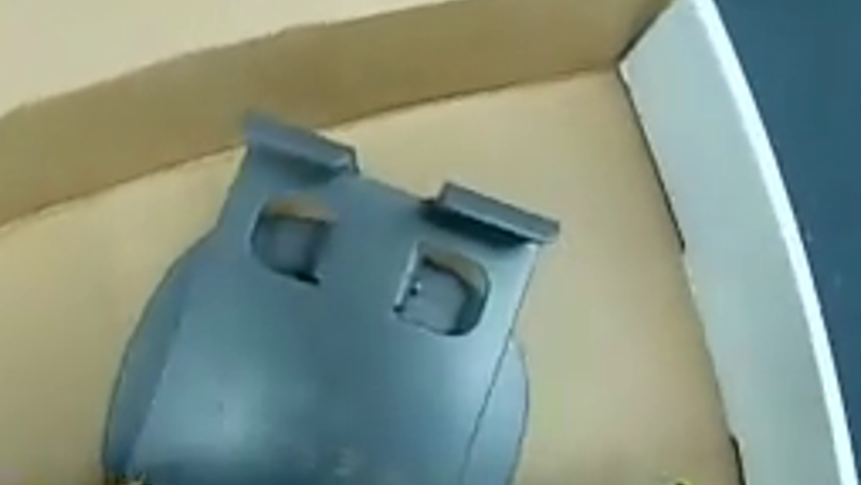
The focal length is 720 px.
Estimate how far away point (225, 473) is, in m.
0.13
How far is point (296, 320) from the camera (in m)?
0.14
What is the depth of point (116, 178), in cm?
14.7
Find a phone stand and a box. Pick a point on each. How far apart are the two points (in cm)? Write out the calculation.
Phone stand: pixel (313, 381), depth ≈ 13.7 cm
Box: pixel (744, 262), depth ≈ 13.7 cm
Offset across the image ≈ 9.1 cm
Depth offset = 13.7 - 13.7 = 0.0 cm
Distance = √(offset across the image² + depth offset²) = √(9.1² + 0.0²) = 9.1 cm
